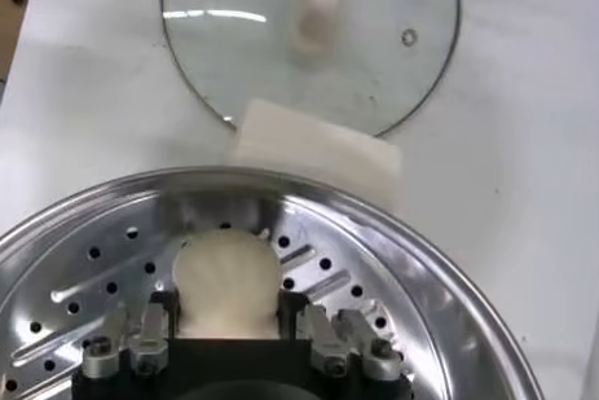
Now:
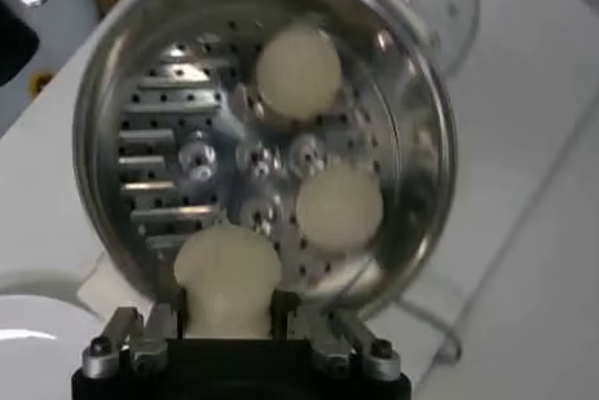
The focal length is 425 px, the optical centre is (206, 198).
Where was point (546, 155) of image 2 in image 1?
out of view
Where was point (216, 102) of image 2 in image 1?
hidden
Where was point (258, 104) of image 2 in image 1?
hidden
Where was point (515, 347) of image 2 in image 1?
out of view
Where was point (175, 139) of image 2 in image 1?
out of view
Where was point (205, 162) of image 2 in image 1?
out of view
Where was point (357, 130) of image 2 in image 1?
hidden
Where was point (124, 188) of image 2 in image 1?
out of view
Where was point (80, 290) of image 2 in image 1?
out of view
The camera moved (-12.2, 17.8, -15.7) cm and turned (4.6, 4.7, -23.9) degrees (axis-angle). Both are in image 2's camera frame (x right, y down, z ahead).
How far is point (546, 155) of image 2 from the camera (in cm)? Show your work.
Match in image 1: out of view, so can't triangulate
Depth by eye: about 58.8 cm
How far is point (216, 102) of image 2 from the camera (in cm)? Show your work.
Match in image 1: hidden, so can't triangulate
Depth by eye: about 38.3 cm
